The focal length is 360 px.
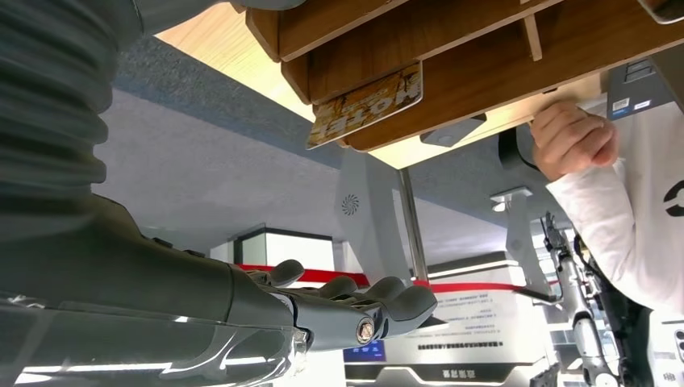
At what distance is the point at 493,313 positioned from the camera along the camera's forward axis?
26.406 feet

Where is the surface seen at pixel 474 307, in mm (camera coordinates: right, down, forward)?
(3118, 2636, 8336)

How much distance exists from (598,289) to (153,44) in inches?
90.51

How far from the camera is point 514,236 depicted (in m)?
3.474

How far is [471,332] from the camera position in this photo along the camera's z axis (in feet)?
27.134

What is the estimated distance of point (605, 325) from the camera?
68.50 inches

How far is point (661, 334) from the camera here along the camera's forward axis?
151.2 centimetres

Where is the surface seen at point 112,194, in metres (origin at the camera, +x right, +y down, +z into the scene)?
(-1.657, -0.003, 2.571)

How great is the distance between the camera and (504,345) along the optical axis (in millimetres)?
7784

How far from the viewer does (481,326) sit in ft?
26.762

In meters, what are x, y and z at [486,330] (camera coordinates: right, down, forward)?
(3.301, 3.071, 8.078)

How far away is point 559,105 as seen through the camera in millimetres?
449

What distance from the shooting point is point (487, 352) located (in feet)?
26.153
